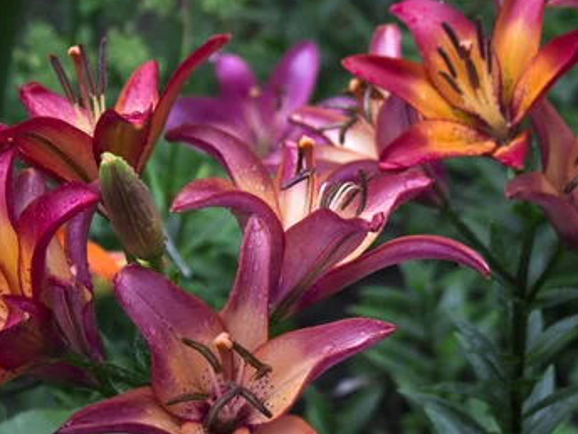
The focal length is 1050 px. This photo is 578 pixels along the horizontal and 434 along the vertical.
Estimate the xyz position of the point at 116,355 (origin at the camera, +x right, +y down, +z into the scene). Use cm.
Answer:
(-16, 13, 96)

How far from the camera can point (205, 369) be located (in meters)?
0.56

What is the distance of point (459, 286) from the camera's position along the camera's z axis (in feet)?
4.06

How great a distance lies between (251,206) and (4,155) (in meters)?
0.14

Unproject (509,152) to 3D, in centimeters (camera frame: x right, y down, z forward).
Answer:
(13, -4, 63)

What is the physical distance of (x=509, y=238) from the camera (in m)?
1.40

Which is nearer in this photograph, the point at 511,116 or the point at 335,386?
the point at 511,116

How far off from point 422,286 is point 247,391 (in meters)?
0.74

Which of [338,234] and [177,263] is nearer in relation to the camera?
[338,234]

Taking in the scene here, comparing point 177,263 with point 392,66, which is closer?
point 392,66

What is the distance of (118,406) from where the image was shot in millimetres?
511

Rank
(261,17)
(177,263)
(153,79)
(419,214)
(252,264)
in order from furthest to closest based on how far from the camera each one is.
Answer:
(261,17), (419,214), (177,263), (153,79), (252,264)

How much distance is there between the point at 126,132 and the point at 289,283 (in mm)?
123

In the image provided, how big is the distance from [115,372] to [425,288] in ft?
2.35

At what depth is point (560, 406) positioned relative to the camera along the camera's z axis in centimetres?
76

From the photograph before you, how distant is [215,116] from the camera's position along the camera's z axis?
3.47 feet

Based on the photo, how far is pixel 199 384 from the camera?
1.83 ft

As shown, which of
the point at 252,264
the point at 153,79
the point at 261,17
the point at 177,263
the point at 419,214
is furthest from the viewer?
the point at 261,17

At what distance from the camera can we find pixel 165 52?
154cm

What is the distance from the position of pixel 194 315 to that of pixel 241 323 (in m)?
0.03

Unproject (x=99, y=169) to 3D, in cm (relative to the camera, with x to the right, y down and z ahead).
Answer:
(-10, -2, 54)

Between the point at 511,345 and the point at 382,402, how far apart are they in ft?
2.48

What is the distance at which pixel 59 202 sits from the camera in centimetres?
51
